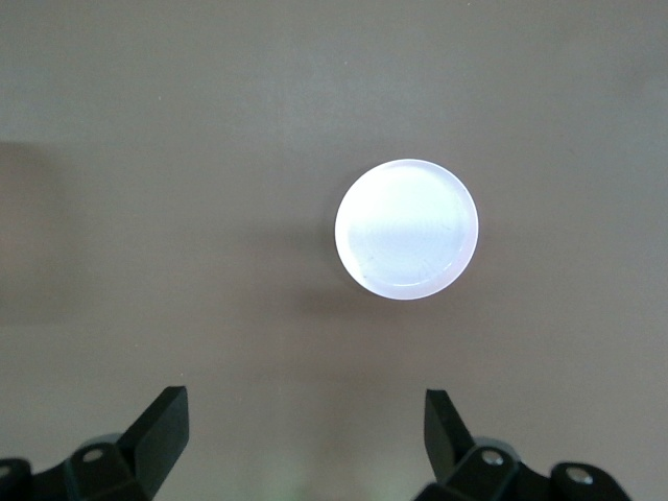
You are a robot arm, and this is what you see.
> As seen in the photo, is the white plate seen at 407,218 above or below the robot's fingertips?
above
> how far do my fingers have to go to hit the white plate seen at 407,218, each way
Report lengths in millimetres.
right 107 mm, up 61 mm, forward 371 mm
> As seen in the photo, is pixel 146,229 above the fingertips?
yes
